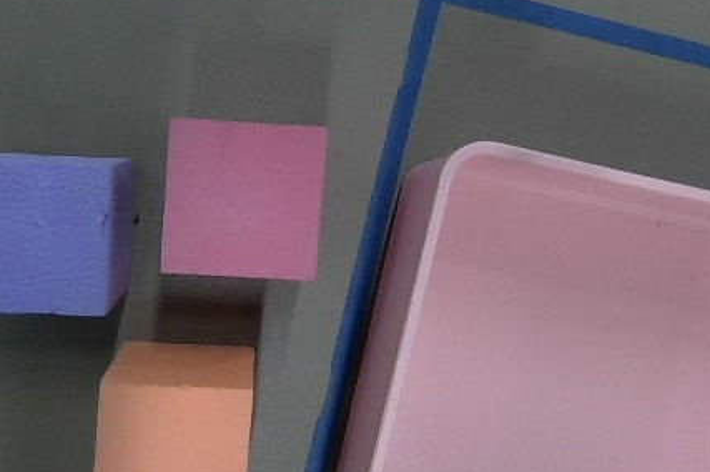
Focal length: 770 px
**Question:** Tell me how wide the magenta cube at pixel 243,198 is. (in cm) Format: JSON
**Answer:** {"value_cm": 6.0}

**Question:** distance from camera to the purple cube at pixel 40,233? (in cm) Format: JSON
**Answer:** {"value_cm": 28.8}

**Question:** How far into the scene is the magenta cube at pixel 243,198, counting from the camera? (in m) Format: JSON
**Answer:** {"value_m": 0.292}

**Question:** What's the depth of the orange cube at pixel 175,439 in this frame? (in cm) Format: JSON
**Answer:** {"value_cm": 29.8}

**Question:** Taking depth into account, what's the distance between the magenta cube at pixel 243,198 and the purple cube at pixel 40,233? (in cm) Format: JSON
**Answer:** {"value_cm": 7.7}

